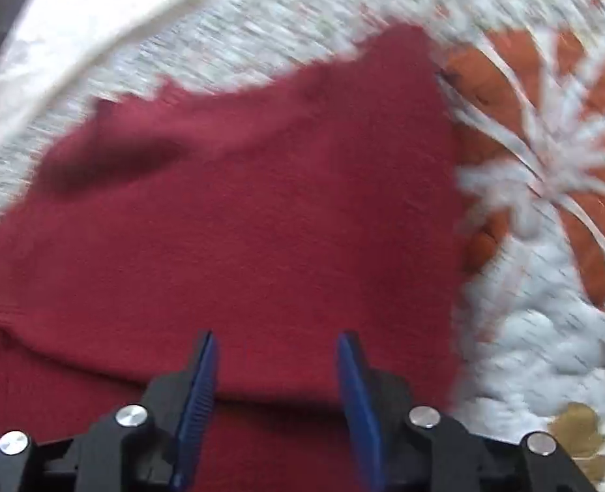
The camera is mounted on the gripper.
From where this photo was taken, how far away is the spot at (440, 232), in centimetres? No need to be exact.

About 15 cm.

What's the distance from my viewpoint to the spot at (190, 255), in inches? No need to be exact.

The camera is 9 in from the spot at (190, 255).

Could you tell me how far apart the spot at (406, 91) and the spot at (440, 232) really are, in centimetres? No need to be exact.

Close to 8 cm.

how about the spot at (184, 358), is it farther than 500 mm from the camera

No

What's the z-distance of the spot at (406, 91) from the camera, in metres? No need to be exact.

0.18 m, roughly.

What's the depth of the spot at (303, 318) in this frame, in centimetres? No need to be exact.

The camera is 18 cm from the spot at (303, 318).

